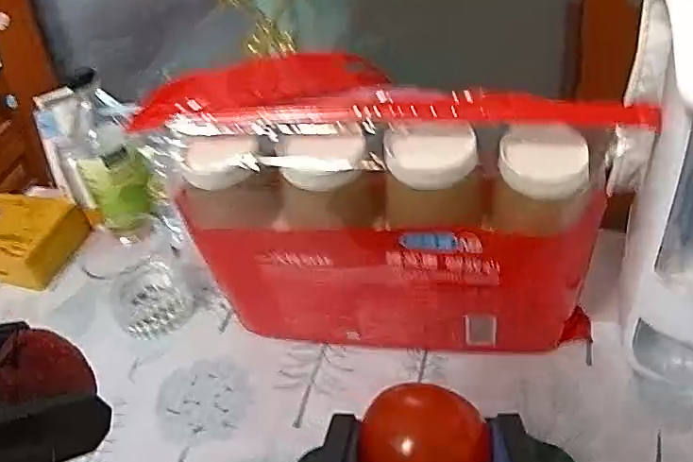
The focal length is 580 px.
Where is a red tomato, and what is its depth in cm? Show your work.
Position in the image: (425, 445)
Endpoints: (359, 448), (489, 448)
Apparent size = 489 − 359 = 130 px
Real size ≈ 2.6 cm
Depth = focal length × real size / apparent size = 580 × 2.6 / 130 = 11.6 cm
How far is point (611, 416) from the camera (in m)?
0.41
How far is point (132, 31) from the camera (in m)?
0.54
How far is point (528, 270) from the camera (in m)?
0.37
